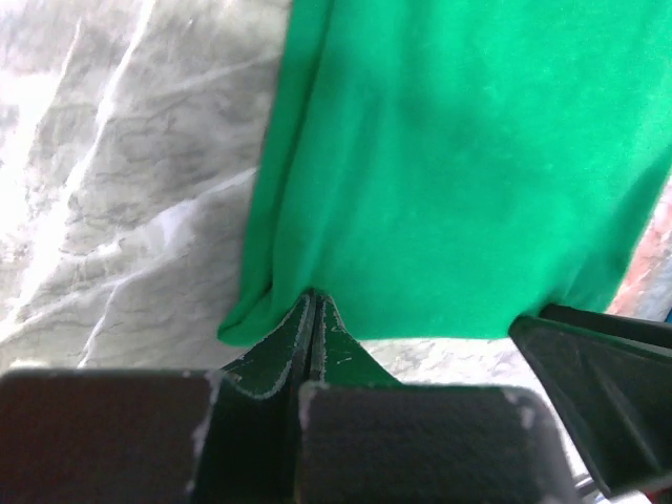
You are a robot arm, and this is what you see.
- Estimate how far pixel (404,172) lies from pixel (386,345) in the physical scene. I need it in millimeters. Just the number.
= 84
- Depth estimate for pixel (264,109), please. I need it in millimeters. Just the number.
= 120
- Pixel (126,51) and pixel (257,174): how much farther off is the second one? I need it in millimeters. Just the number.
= 29
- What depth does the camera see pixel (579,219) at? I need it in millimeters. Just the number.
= 212
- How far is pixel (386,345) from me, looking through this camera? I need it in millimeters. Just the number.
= 192
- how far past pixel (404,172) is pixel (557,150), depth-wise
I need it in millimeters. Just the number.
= 33
